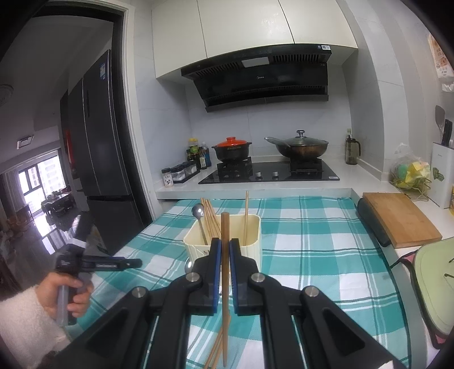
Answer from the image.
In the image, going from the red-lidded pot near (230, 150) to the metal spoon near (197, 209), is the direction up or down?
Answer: down
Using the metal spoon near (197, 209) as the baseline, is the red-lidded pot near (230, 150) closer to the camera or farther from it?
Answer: farther
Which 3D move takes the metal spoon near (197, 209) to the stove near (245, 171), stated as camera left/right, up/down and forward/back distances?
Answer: right 19.0 centimeters, up 18.1 centimeters, forward 55.5 centimeters
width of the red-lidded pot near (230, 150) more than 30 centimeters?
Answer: no
